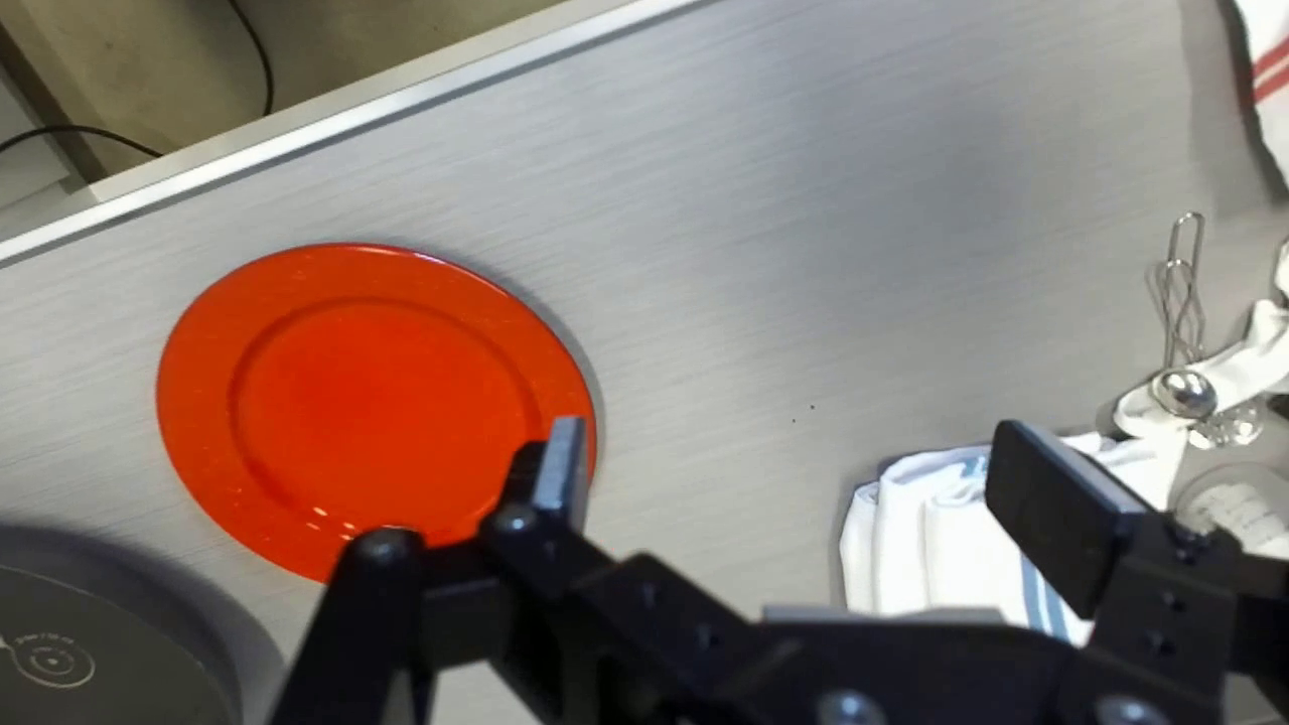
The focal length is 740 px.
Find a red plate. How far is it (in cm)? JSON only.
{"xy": [383, 403], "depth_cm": 45.6}
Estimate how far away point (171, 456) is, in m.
0.45
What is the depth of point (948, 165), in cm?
40.0
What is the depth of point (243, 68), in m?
1.32
